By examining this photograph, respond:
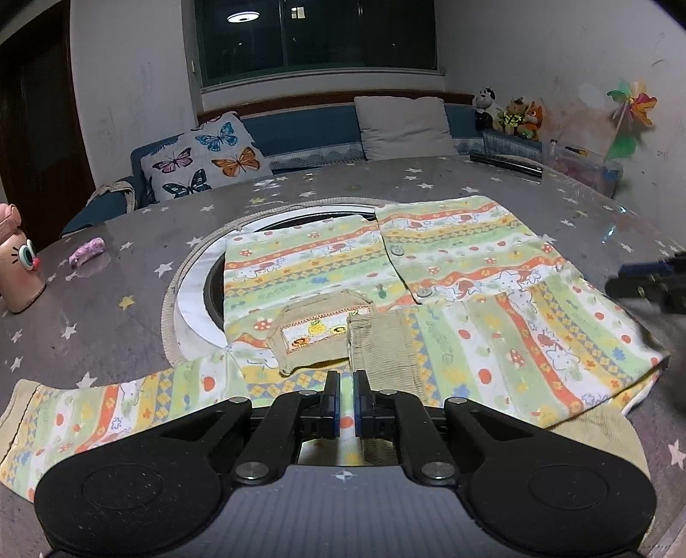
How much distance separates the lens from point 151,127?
1.459 meters

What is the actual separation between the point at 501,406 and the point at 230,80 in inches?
108.40

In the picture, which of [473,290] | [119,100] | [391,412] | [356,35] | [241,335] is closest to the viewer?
[391,412]

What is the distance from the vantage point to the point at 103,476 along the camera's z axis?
0.044 m

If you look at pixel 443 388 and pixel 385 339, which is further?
pixel 385 339

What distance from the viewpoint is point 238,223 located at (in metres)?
0.388

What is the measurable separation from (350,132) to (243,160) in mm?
687

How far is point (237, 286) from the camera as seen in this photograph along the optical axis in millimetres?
275

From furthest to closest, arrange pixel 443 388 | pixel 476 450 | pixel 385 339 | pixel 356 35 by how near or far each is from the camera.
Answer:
pixel 356 35
pixel 385 339
pixel 443 388
pixel 476 450

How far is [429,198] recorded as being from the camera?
414mm

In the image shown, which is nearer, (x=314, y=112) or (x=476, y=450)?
(x=476, y=450)

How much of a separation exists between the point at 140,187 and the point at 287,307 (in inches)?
66.44

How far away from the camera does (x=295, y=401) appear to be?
0.330ft

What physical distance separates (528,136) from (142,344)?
2195 mm

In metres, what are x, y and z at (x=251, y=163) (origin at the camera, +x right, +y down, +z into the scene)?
(-0.483, -0.701, 1.465)

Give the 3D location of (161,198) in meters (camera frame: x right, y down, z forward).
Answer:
(-0.884, -0.496, 1.285)

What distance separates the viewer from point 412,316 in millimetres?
197

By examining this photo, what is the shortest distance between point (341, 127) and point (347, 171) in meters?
1.406

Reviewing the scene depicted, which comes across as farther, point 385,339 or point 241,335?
point 241,335

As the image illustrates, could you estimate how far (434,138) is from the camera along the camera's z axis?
5.590ft

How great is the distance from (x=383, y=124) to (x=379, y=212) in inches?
62.06

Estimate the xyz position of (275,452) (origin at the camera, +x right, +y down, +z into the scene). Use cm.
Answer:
(-1.6, 3.4, 6.5)

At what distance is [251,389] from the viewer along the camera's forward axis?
171 mm
